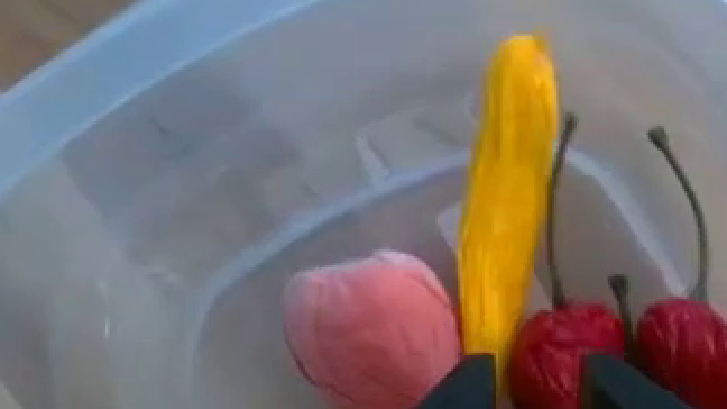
Of point (120,362) and point (656,129), the one in front from the camera's view is point (656,129).
Point (19,198) is at a depth of 16.6 centimetres.
Point (636,61) lies at a distance from point (306,203) of about 7.0 centimetres.
